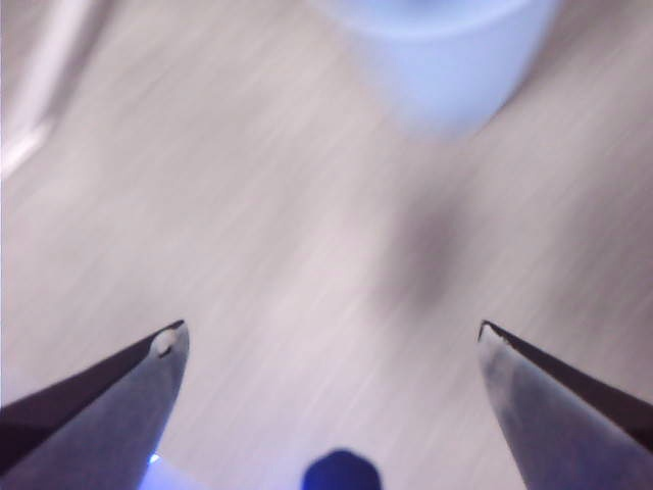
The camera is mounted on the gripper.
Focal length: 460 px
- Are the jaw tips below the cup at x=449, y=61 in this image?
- Yes.
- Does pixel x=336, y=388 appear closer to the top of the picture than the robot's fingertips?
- No.
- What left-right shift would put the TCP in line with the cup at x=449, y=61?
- Right by 3.2 cm.
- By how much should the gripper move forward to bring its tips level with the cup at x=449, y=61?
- 2.0 cm.
